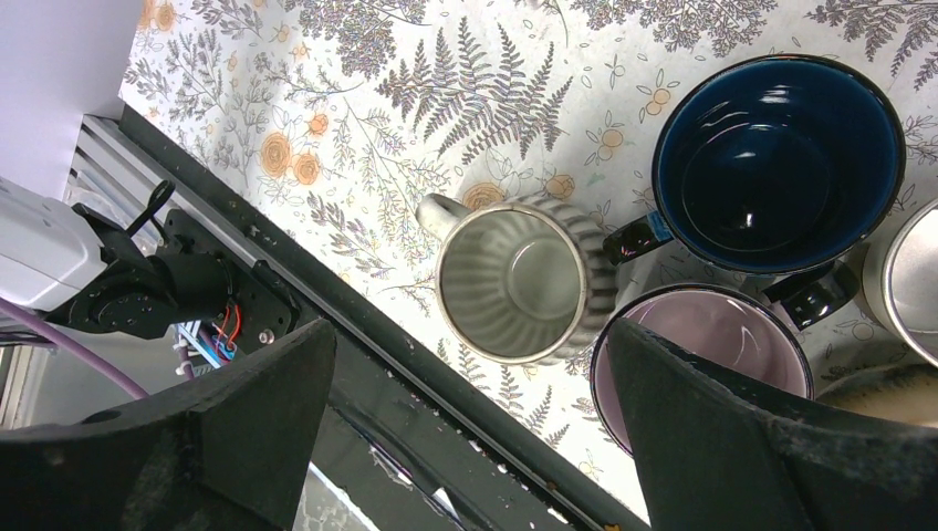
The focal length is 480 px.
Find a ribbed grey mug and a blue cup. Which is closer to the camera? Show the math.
Ribbed grey mug: pixel (525, 273), depth ≈ 32.7 cm
Blue cup: pixel (780, 166), depth ≈ 25.6 cm
Compare the depths: 25.6 < 32.7
Closer to the camera: blue cup
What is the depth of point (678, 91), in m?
0.284
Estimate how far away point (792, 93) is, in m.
0.213
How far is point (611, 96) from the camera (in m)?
0.301
